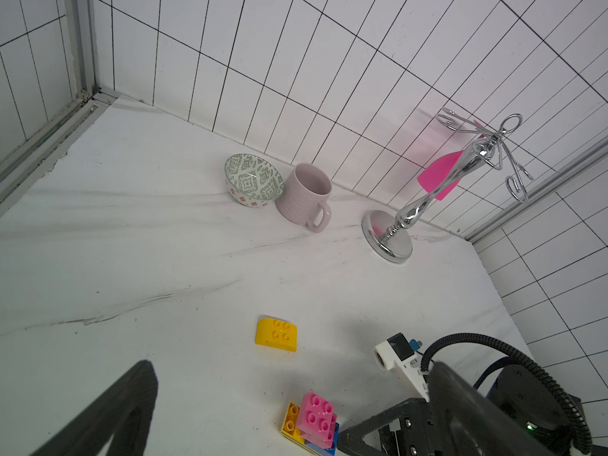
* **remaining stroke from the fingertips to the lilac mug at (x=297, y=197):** 40.6 cm
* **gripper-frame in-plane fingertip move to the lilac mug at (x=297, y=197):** 0.8 cm right / 8.4 cm down
